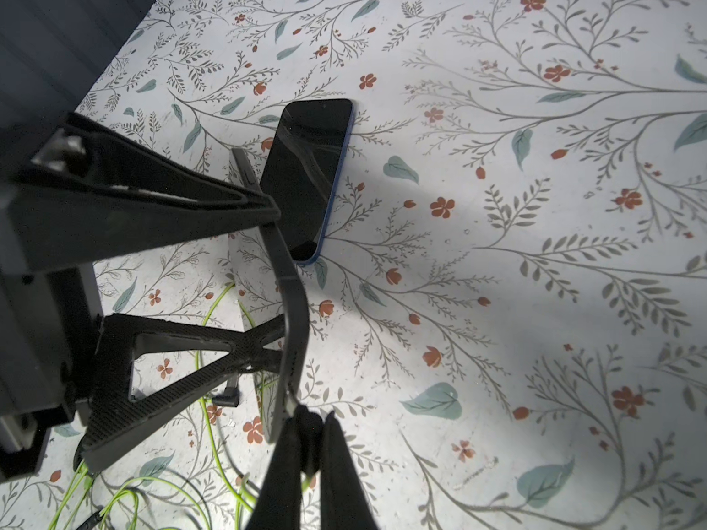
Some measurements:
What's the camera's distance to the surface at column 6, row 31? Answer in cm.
33.4 cm

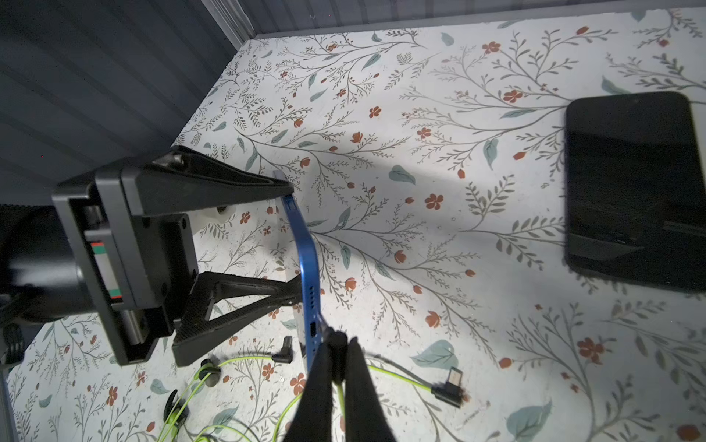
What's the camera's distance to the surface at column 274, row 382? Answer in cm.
22.7 cm

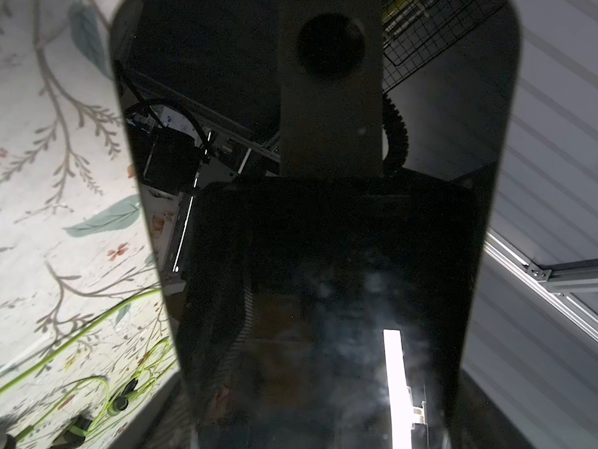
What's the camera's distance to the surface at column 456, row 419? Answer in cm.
8.6 cm

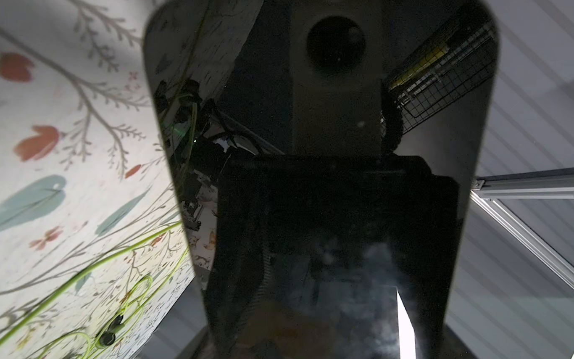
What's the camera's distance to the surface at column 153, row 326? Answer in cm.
58.3 cm

